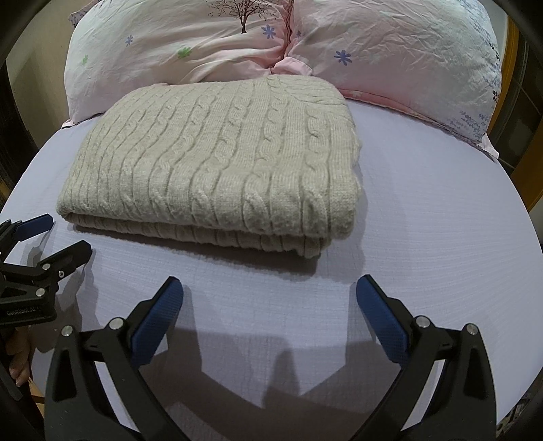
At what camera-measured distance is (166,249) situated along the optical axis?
0.422 ft

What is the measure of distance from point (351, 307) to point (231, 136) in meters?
0.125

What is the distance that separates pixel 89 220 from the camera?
0.124m

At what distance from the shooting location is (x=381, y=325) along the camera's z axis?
0.076 m

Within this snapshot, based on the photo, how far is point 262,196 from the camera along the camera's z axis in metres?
0.089

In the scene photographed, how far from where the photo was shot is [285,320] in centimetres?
10.5

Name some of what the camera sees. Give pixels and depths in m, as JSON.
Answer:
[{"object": "lilac sheet", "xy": [441, 221], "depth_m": 0.137}]

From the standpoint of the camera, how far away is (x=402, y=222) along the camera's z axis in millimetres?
136

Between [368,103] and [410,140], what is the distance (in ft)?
0.288

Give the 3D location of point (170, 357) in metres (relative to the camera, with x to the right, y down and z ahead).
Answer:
(-0.055, 0.076, 0.091)

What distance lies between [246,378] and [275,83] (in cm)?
22.0

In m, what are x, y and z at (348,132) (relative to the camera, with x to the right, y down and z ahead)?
(0.049, -0.055, 0.112)

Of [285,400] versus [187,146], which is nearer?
[285,400]

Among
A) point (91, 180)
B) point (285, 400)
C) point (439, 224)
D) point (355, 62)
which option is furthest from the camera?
point (355, 62)

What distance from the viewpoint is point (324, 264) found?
4.80 inches

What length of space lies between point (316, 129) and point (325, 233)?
0.209 ft

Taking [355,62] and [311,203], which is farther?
[355,62]

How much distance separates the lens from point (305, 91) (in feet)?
0.472
